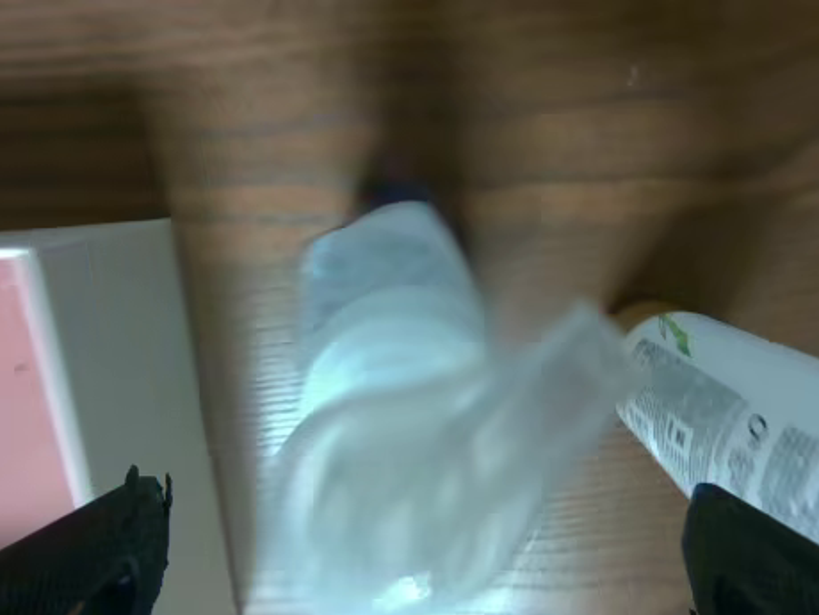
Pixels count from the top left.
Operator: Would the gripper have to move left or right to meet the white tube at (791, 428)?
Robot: Right.
